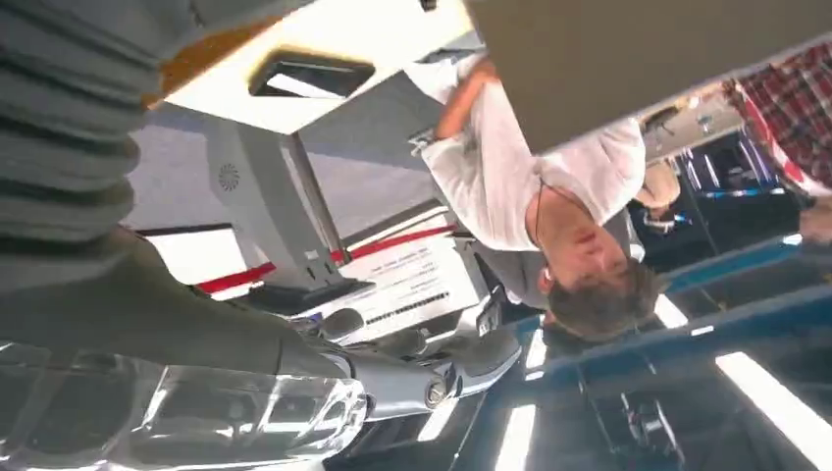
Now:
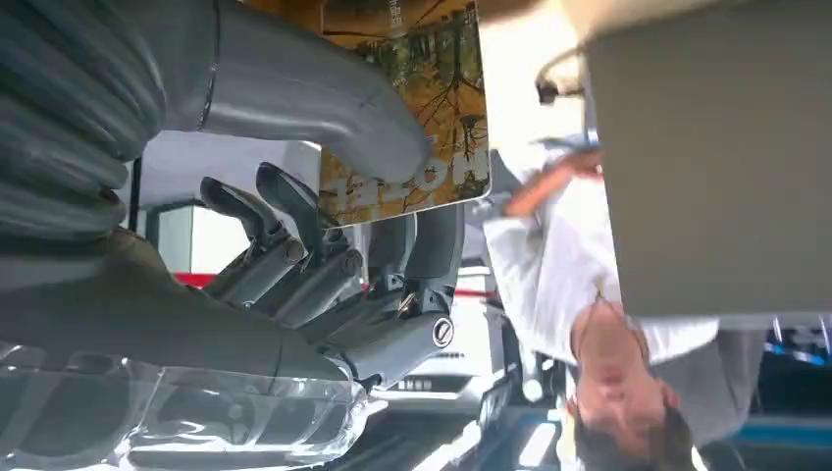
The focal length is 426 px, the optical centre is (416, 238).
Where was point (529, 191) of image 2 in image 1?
[453, 107]
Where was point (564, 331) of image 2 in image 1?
[520, 227]
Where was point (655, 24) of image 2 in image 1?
out of view
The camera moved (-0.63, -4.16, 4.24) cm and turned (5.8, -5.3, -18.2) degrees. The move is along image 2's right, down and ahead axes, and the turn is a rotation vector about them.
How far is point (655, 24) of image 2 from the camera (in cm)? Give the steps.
Same point in image 1: out of view, so can't triangulate
Depth by eye ~ 31.5 cm
